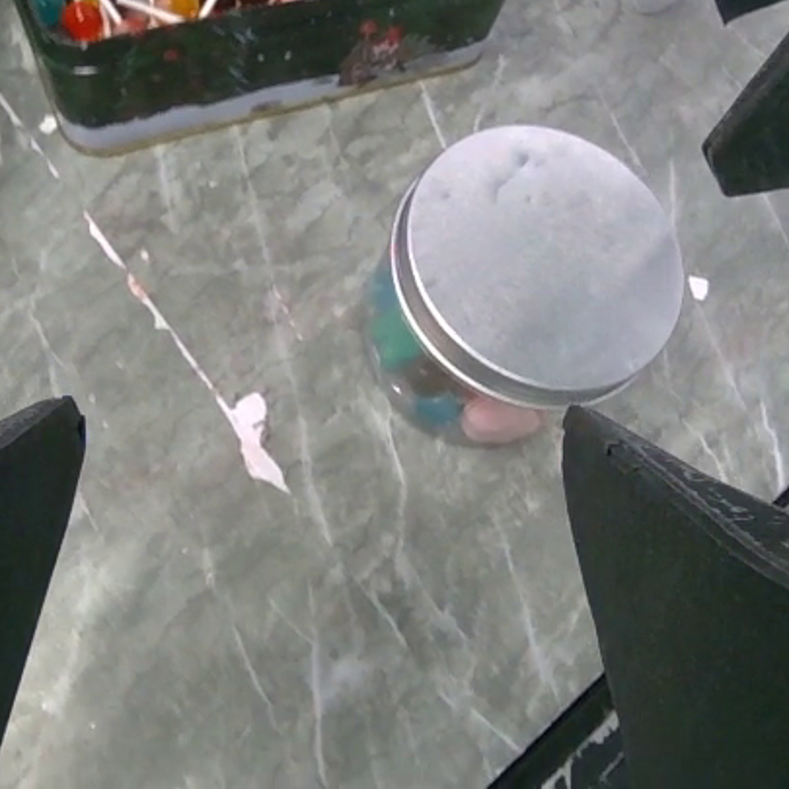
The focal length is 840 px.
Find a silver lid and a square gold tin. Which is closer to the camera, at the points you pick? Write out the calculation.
Silver lid: at (534, 258), depth ≈ 23.0 cm
Square gold tin: at (150, 86), depth ≈ 27.0 cm
Compare the depths: 23.0 < 27.0
Answer: silver lid
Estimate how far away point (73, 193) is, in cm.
28.5
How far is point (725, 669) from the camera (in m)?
0.084
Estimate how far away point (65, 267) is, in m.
0.274
